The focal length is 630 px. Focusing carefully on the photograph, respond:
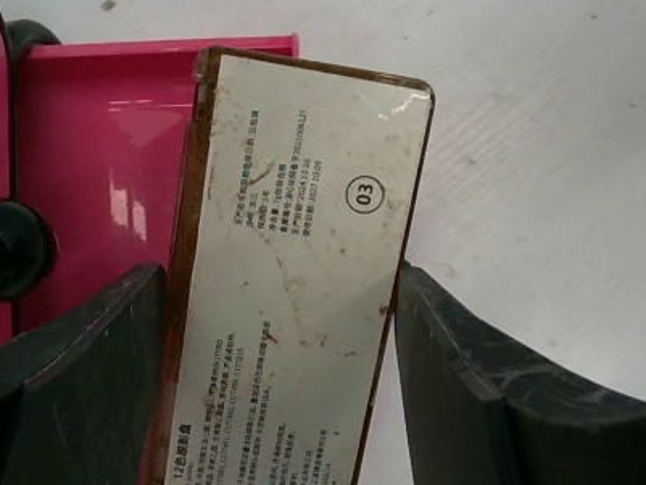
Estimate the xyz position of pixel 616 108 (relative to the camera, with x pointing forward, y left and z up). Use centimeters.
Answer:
(26.2, -12.2, 5.6)

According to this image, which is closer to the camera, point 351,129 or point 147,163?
point 351,129

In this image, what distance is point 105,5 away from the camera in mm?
288

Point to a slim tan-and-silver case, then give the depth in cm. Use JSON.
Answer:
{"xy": [290, 315], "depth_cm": 14.3}

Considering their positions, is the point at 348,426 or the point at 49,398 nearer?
the point at 49,398

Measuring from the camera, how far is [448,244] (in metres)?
0.263

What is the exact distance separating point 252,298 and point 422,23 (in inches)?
7.11

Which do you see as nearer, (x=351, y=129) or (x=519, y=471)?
(x=519, y=471)

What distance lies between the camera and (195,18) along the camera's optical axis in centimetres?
28.3

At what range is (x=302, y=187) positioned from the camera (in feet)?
0.449

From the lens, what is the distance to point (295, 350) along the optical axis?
0.144 meters

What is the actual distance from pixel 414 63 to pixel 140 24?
0.127 m

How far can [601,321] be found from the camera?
0.255 metres

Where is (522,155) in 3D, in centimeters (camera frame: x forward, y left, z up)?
(26.4, -8.3, 3.6)

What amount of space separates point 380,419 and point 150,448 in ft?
0.427

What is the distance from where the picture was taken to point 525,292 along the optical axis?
259mm

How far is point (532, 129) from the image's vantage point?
26.5 centimetres
